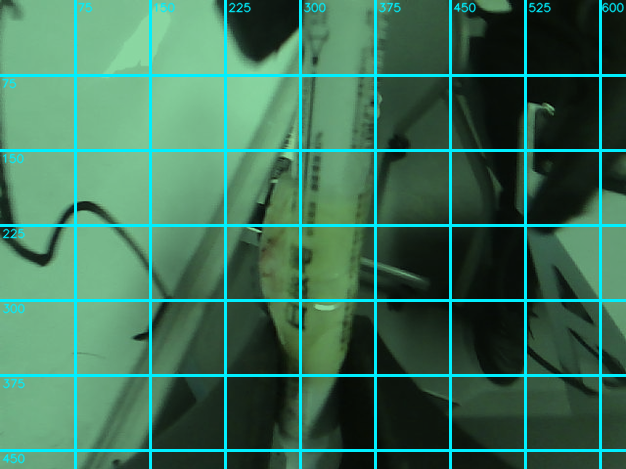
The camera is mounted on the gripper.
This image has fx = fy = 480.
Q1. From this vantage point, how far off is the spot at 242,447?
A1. 6.4 centimeters

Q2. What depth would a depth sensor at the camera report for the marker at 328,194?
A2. 7.7 centimeters

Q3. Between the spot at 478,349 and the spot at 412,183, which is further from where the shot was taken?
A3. The spot at 412,183

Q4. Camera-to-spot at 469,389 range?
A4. 109.5 centimeters

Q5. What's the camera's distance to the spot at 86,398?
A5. 19.0 centimeters

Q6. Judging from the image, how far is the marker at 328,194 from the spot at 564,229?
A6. 41.4 centimeters

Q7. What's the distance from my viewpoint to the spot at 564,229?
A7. 42.9 centimeters

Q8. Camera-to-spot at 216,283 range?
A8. 23.8 centimeters

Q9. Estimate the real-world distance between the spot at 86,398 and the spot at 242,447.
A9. 15.5 centimeters

